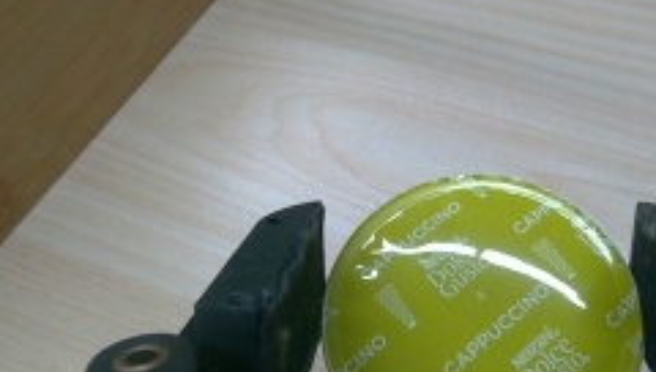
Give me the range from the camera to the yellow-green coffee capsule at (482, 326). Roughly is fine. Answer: about 8 cm
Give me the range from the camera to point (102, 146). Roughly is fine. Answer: about 19 cm
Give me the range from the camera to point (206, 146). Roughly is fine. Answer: about 19 cm
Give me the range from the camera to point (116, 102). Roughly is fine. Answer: about 20 cm
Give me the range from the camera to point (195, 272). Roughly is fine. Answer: about 16 cm
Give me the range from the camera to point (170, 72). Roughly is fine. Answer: about 21 cm
